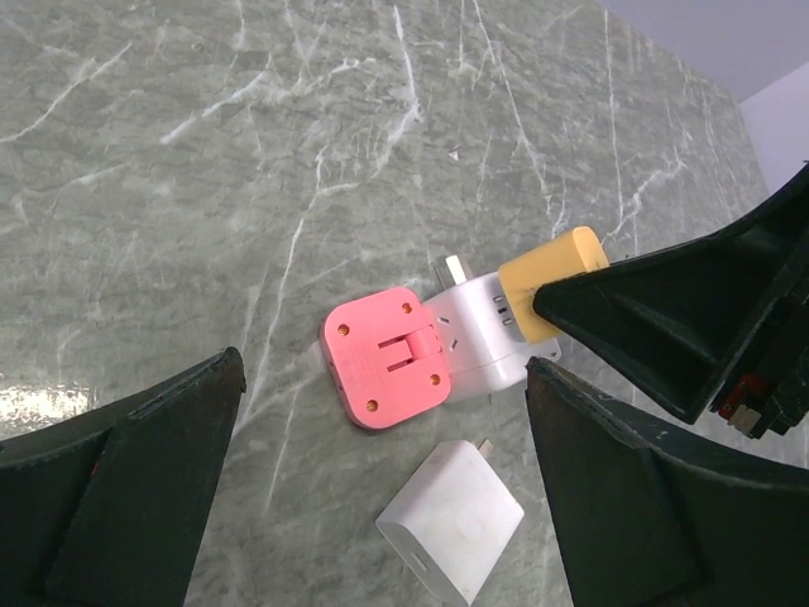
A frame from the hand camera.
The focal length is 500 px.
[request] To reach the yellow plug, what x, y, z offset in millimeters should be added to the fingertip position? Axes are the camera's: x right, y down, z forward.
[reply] (79, -40, 62)
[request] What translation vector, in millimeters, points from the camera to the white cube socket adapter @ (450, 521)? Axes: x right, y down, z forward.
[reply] (22, 101, 231)
